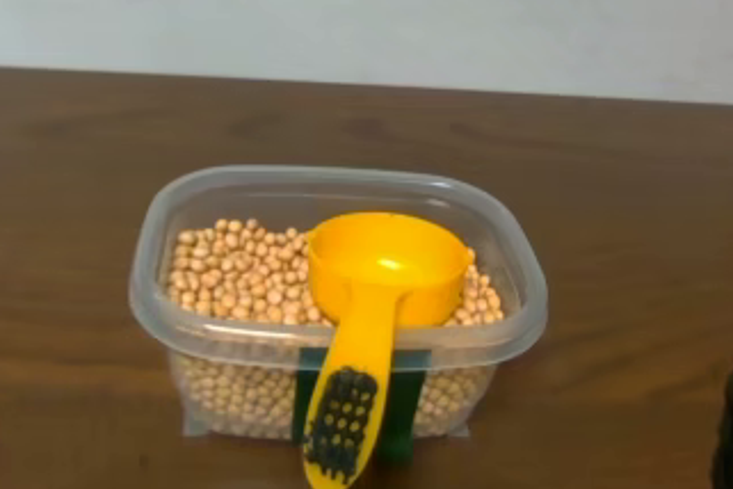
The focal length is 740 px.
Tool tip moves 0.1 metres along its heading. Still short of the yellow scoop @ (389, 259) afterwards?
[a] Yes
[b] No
a
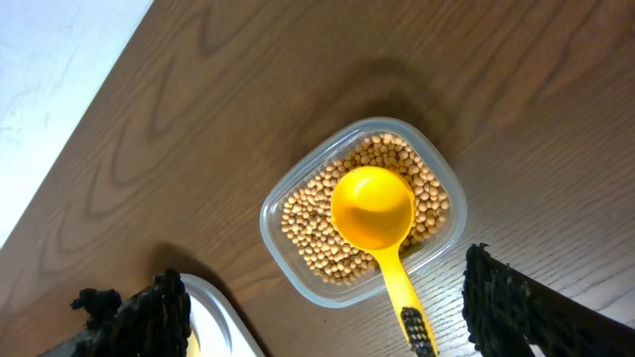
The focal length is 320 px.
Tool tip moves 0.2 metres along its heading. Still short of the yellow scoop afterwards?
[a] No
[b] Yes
a
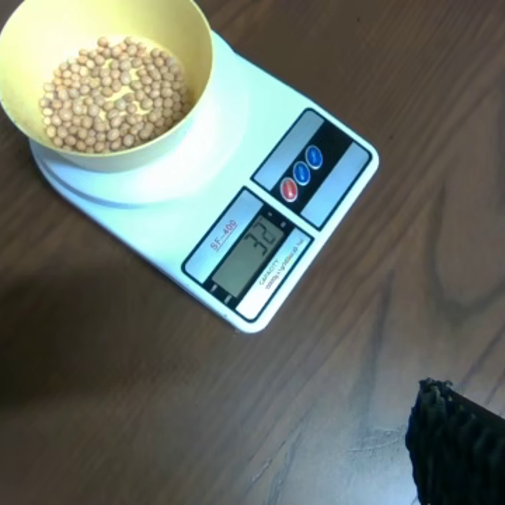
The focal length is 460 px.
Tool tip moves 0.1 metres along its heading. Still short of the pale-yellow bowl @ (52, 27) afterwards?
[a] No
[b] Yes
b
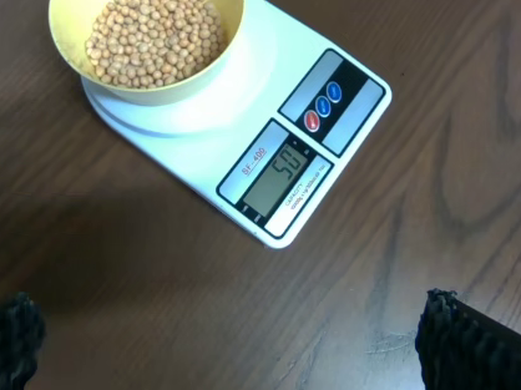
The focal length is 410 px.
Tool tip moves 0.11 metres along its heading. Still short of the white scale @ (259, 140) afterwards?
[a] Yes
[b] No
a
